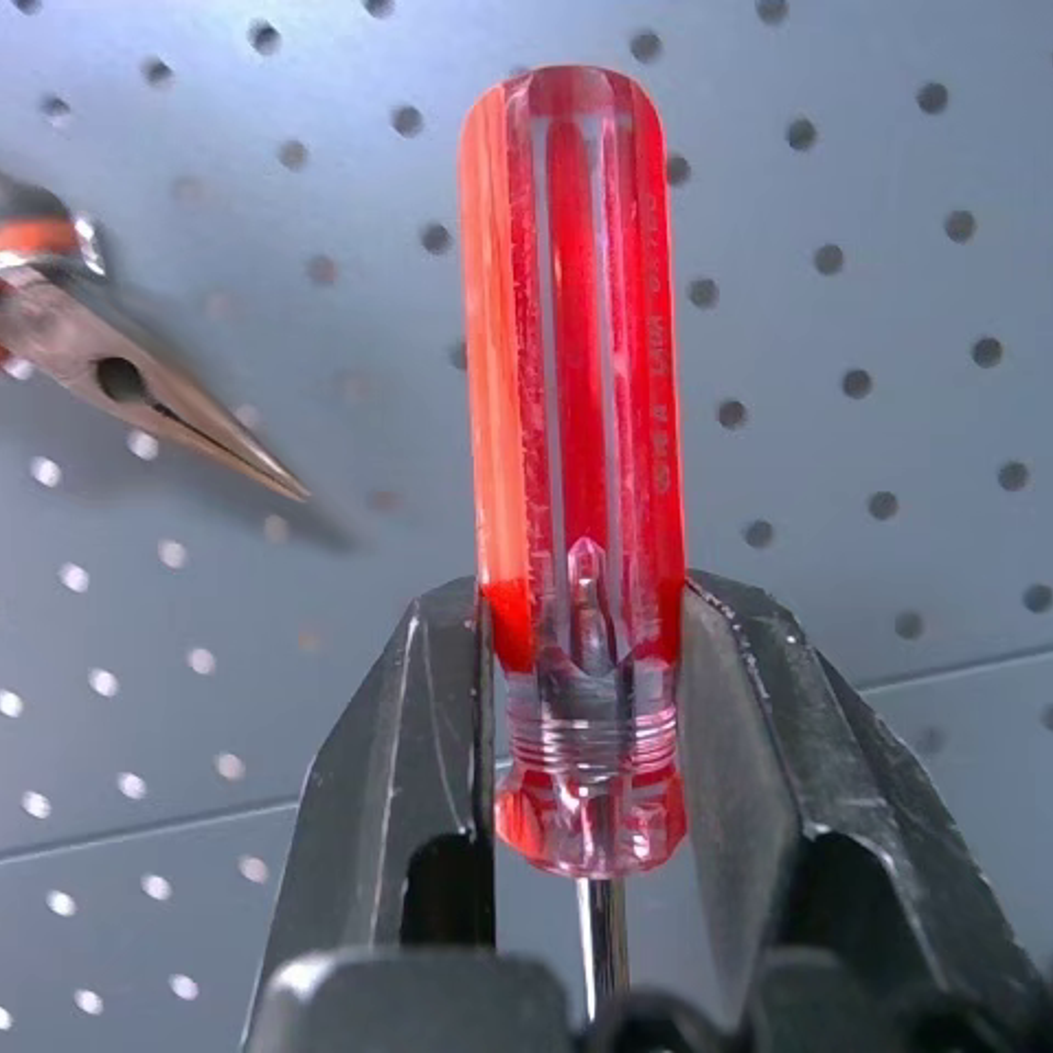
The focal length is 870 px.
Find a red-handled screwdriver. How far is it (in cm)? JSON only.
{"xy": [569, 334], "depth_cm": 9.7}
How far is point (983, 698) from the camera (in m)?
0.212
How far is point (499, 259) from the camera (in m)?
0.098
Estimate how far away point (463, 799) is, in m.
0.065
